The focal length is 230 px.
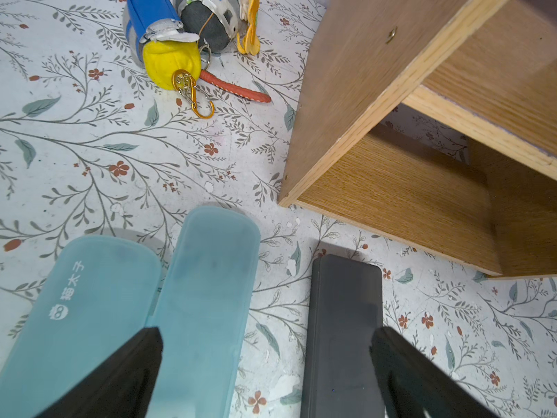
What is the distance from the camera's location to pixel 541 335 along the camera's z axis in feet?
1.048

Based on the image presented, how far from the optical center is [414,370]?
0.072 m

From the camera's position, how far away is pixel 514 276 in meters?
0.295

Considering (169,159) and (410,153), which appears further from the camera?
(410,153)

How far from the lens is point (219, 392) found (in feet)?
0.604

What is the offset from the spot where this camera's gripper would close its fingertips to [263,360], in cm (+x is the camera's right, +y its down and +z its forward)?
(-1.1, 7.5, 11.1)

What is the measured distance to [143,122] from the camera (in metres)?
0.237

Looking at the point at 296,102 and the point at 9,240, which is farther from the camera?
the point at 296,102

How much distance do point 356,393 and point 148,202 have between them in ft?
0.802

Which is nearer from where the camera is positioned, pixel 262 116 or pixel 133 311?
pixel 133 311

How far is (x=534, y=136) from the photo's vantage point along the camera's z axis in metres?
0.127

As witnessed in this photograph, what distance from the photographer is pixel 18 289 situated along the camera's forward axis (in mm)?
169

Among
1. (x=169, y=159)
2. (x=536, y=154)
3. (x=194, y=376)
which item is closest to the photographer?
(x=536, y=154)

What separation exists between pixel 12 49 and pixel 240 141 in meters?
0.230

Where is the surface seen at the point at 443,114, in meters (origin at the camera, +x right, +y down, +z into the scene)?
(0.082, -0.044, 0.118)

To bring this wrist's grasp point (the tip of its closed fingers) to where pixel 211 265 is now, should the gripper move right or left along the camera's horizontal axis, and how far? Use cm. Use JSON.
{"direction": "left", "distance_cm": 5.7}

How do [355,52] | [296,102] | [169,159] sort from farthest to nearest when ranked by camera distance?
[296,102]
[169,159]
[355,52]

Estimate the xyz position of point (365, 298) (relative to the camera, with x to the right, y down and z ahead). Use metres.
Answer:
(0.083, 0.080, 0.227)

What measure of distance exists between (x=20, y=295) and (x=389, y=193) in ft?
1.157

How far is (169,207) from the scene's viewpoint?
0.722 ft

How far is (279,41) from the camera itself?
1.094 feet

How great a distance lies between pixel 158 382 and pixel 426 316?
278 millimetres

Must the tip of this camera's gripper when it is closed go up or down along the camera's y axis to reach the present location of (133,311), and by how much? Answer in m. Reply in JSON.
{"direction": "down", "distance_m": 0.022}

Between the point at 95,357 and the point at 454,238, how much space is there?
0.376 metres

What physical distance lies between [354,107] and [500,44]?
102 mm

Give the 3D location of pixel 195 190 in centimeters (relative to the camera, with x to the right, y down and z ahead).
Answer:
(-8.4, -1.7, 23.3)

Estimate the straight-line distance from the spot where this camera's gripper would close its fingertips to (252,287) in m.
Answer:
0.119
